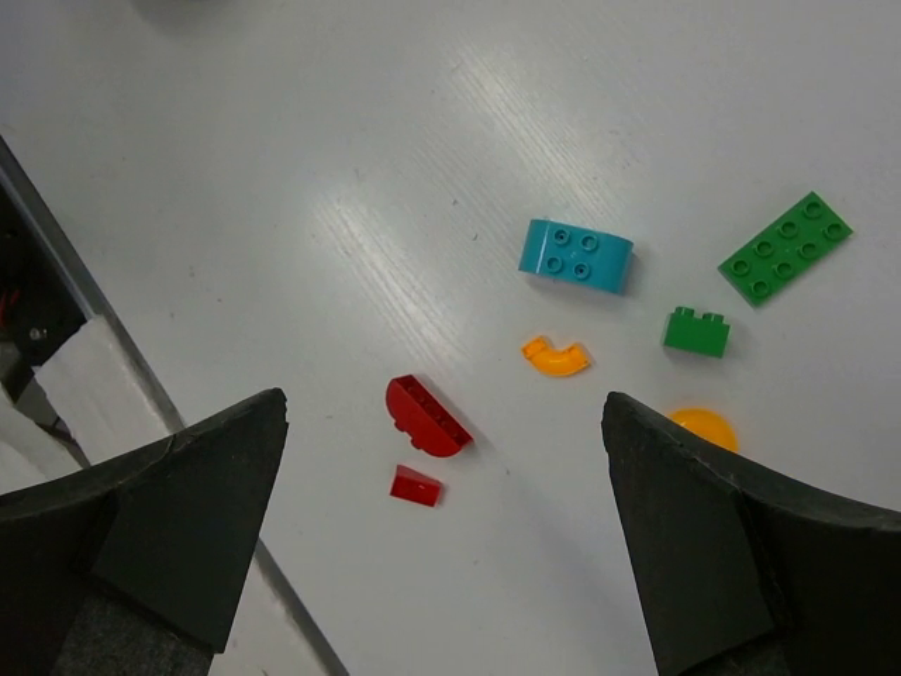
Question: From the camera's angle, does the curved red lego seen at column 417, row 414 head right if it's pushed at the small green brick seen at column 808, row 231?
Answer: yes

Question: If some code reports x(the small green brick seen at column 808, row 231) < x(the curved red lego seen at column 417, row 414) for this photo, which way across the image, right or left, does its x-axis run?
Answer: left

Question: Trimming the image from the bottom edge upward, which of the orange curved lego seen at column 552, row 362 or the cyan lego seen at column 573, row 254 stays visible longer?
Answer: the cyan lego

Question: If fog creeps into the image from the bottom edge, which of the curved red lego seen at column 417, row 414 or the cyan lego seen at column 573, row 254 is swallowed first?
Answer: the curved red lego

